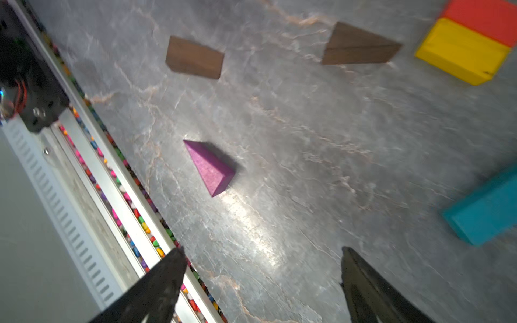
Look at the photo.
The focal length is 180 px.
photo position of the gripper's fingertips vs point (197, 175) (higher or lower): Lower.
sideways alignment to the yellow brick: 17.9 centimeters right.
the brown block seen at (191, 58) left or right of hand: Left.
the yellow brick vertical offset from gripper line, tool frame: 9.3 centimeters up.
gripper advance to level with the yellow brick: 11.5 centimeters.
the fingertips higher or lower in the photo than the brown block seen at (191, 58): Lower.
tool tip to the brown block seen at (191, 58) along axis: 16.4 centimeters.
